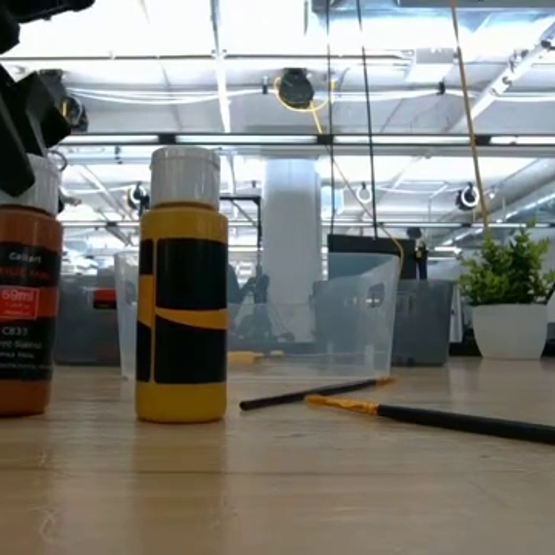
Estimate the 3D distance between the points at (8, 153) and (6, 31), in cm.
10.0
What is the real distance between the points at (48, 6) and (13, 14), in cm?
1.8
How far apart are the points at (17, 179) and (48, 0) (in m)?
0.112
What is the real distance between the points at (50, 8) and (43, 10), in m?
0.003
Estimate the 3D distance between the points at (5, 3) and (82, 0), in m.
0.036
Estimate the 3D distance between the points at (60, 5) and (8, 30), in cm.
2.9
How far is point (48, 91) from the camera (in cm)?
25.8
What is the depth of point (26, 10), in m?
0.249
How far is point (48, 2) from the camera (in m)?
0.248
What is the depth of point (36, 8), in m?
0.250
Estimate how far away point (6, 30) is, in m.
0.251
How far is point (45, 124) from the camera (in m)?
0.313
